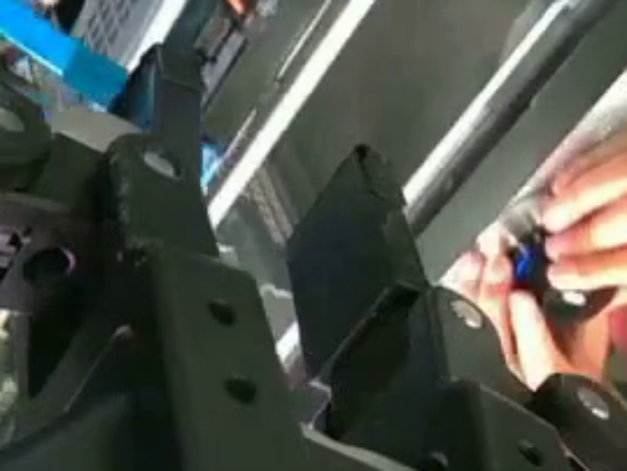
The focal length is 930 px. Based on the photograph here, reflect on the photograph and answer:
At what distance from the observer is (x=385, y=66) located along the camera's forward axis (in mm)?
308

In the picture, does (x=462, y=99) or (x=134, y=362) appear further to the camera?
(x=462, y=99)

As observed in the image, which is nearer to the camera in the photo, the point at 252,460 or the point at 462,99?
the point at 252,460

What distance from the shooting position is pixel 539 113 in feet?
0.751

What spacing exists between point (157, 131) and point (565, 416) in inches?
2.52

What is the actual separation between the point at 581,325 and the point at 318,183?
0.258 metres

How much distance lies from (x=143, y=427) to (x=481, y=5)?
0.717 feet

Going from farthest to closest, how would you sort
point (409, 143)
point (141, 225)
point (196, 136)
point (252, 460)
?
point (409, 143) > point (196, 136) > point (141, 225) > point (252, 460)

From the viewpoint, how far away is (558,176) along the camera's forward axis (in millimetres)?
502

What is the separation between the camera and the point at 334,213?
152 mm

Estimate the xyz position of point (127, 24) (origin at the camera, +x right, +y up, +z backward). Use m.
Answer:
(-0.049, 0.055, -0.236)

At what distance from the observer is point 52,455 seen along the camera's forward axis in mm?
72

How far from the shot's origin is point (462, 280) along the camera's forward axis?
1.730ft

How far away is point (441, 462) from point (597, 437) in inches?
1.11

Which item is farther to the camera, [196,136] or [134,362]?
[196,136]

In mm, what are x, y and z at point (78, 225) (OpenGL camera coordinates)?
(-28, 1, -109)

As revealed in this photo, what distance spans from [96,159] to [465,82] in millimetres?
169

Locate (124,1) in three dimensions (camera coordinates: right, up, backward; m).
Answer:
(-0.050, 0.063, -0.242)

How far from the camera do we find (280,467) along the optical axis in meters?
0.074

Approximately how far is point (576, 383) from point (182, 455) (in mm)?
69

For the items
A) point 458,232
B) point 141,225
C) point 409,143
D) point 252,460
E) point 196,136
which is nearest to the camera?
point 252,460

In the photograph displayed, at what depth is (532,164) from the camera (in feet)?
0.774

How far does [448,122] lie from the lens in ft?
0.870
